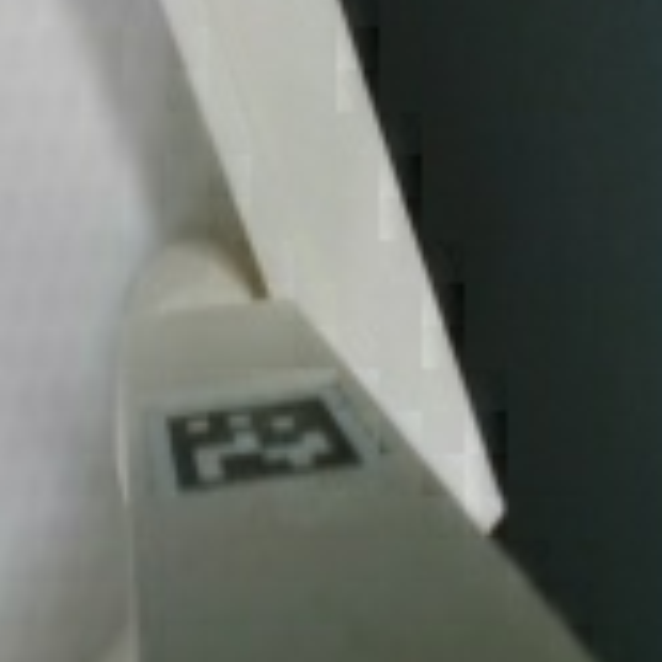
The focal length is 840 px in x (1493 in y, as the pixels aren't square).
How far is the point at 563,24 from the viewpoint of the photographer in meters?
0.20

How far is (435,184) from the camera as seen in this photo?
7.66 inches

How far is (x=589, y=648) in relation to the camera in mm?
221

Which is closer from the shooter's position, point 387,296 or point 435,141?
point 387,296

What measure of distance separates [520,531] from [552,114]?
5.7 cm

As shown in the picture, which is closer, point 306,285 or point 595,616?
point 306,285

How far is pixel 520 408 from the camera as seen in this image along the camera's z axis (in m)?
0.21

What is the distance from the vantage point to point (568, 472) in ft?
0.70

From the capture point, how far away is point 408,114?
191 millimetres

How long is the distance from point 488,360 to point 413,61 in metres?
0.04

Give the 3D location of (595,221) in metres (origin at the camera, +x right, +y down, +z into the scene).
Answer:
(0.062, -0.014, 0.206)

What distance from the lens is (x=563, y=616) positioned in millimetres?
219

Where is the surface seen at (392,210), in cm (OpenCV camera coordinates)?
(1.2, -1.3, 16.3)

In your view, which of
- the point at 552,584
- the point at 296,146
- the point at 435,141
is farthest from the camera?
the point at 552,584

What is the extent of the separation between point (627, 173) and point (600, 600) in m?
0.06

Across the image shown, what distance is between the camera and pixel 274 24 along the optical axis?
0.15 metres

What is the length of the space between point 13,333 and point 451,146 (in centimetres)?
9.9
